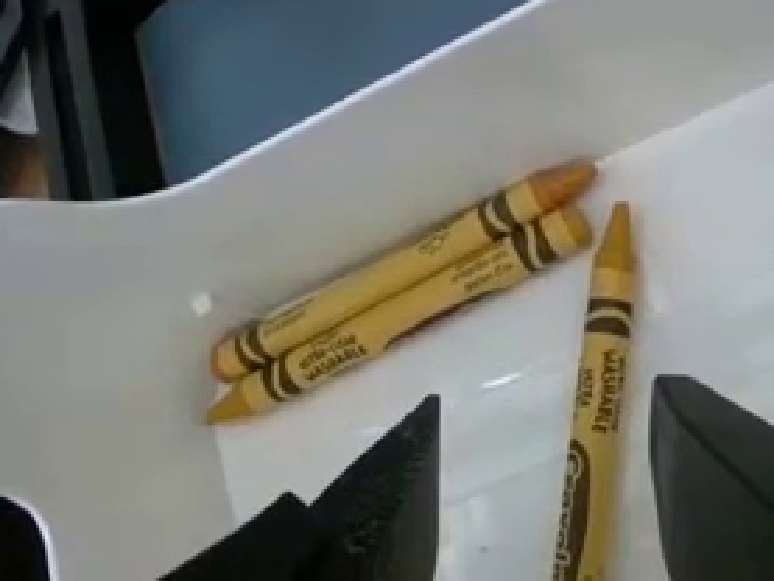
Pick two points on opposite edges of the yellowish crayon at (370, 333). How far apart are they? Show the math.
Real size: about 9.0 cm
Edge pixels: (208, 421), (585, 219)
Apparent size = sqrt((585 - 208)^2 + (421 - 219)^2) = 428 px
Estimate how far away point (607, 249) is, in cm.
16.9
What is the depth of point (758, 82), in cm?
16.8
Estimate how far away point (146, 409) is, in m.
0.18
